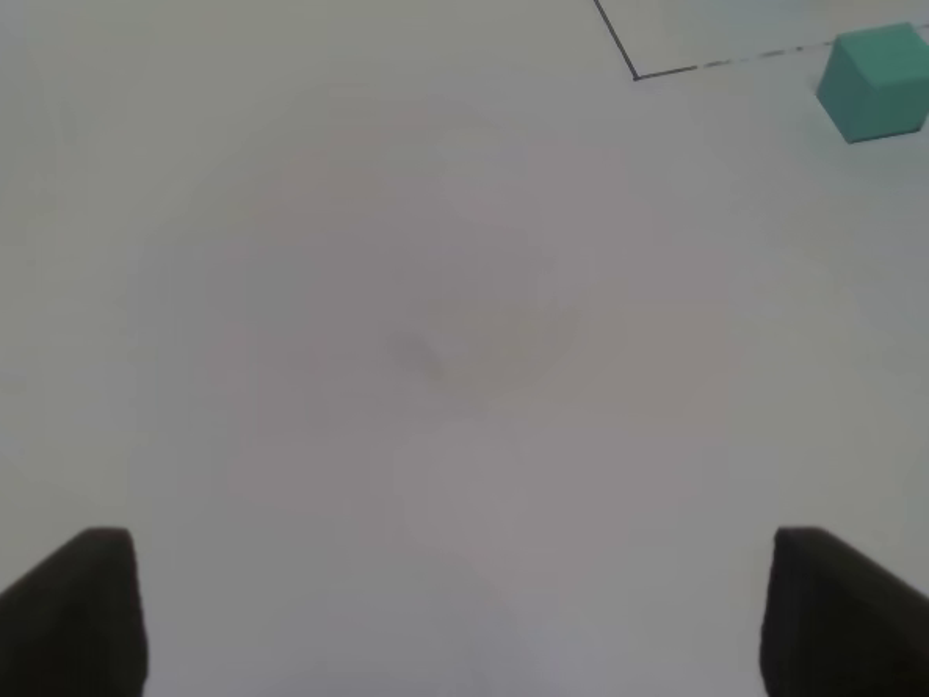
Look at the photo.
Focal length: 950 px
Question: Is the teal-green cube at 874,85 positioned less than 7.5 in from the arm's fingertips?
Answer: No

